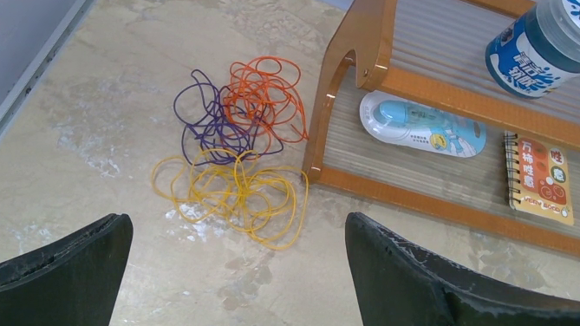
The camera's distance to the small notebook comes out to 43.3 cm.
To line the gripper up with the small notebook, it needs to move 34.2 cm to the right.
